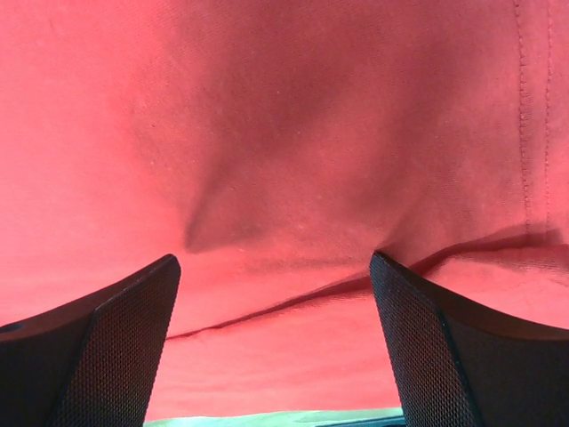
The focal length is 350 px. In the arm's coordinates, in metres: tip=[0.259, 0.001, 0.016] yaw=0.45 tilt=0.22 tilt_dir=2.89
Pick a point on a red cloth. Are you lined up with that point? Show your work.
Red cloth: at (265, 141)
Spot straight below the gripper: (274, 252)
Offset right in the picture ≈ -0.002 m
Offset up in the picture ≈ 0.054 m
Picture right, in the arm's axes = (cos(yaw), sin(yaw)) = (cos(0.45), sin(0.45)) = (0.900, 0.435)
Picture up, in the arm's axes = (-sin(yaw), cos(yaw)) = (-0.435, 0.900)
Move = offset right × picture right + offset up × picture up = -0.002 × (0.900, 0.435) + 0.054 × (-0.435, 0.900) = (-0.025, 0.048) m
Target = tip + move = (0.259, 0.001) + (-0.025, 0.048) = (0.234, 0.049) m
Distance to move = √((-0.025)² + 0.048²) = 0.054 m
Lined up (within 0.02 m)? 0.054 ≥ 0.02, so no
